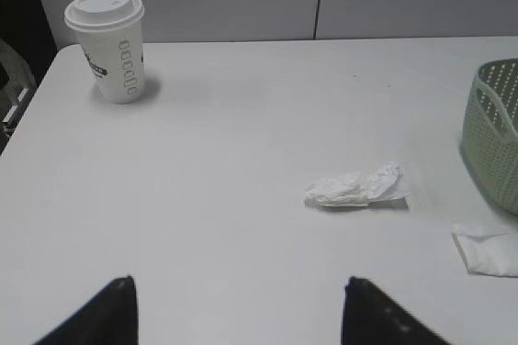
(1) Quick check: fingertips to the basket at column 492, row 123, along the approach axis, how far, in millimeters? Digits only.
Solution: 327
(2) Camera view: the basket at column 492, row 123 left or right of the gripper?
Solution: right
